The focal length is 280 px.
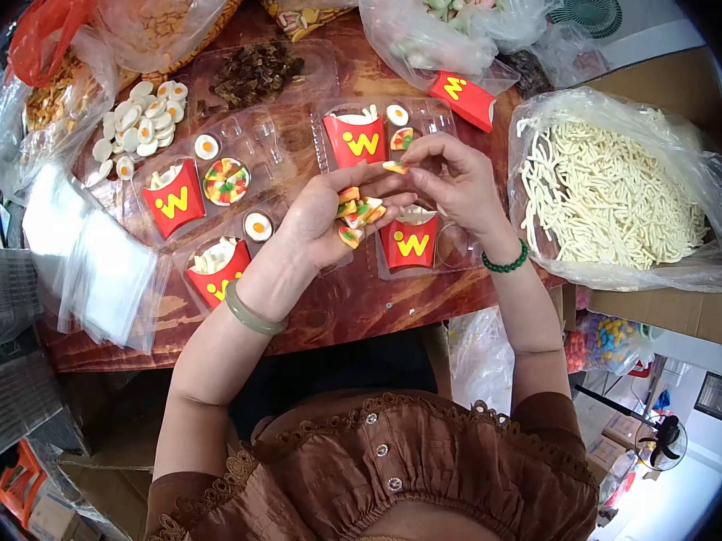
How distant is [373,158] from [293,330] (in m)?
0.238

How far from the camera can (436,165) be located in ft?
0.926

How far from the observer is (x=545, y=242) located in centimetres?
43.5

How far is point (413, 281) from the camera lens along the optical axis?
376mm

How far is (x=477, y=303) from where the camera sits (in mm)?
411

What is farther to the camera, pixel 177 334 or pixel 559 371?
pixel 177 334

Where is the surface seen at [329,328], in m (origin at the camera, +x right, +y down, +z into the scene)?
(-0.040, 0.075, 0.350)

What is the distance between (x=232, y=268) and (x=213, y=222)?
0.067m

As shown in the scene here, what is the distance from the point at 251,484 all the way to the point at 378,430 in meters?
0.117

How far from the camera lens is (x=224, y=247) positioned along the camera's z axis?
299mm

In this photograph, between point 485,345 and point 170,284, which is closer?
point 170,284

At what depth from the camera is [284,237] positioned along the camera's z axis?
0.232 m

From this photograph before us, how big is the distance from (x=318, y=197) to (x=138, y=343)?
320 mm

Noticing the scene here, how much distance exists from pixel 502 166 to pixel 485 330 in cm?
48.3

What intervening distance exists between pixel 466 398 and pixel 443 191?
614mm

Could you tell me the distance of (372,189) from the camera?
289 millimetres

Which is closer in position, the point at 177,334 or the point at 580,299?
the point at 177,334

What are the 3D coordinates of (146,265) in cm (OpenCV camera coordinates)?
(-27.5, -0.8, 27.8)

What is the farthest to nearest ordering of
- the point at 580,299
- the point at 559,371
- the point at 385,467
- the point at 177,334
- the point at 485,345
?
the point at 580,299, the point at 485,345, the point at 177,334, the point at 559,371, the point at 385,467

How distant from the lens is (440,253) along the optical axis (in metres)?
0.380

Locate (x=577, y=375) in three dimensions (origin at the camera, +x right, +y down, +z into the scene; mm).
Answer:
(1645, 776, 1494)

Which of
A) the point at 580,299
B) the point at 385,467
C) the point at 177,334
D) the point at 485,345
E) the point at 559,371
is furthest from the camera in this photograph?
the point at 580,299

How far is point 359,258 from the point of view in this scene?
1.148ft
